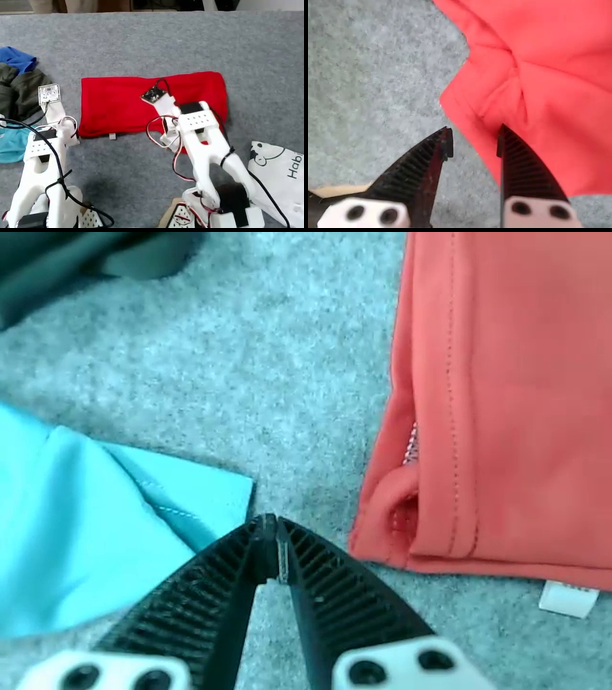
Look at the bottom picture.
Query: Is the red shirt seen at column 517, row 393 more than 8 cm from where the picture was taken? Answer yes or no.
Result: yes
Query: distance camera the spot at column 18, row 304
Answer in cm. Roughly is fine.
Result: Its depth is about 14 cm.
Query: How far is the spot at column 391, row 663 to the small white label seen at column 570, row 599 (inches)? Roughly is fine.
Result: That's roughly 4 in.
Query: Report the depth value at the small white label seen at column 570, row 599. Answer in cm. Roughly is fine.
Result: 14 cm, roughly.
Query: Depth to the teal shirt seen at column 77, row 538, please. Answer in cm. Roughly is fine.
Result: About 13 cm from the camera.
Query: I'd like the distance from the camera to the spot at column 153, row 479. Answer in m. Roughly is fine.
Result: Around 0.14 m.
